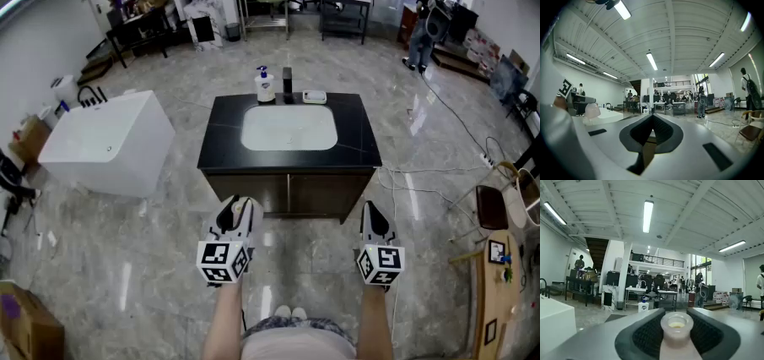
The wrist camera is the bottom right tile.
A string stretched from the spot at x=709, y=191 to the spot at x=609, y=265 would measure 4.75 meters.
The z-distance from the camera to the spot at x=609, y=265 is 4.34 meters.
Behind the spot at x=721, y=198, at a greater camera distance, sits the spot at x=753, y=286, by 1.40 meters.
From the look of it, the spot at x=655, y=285 is 4.30 meters from the camera.
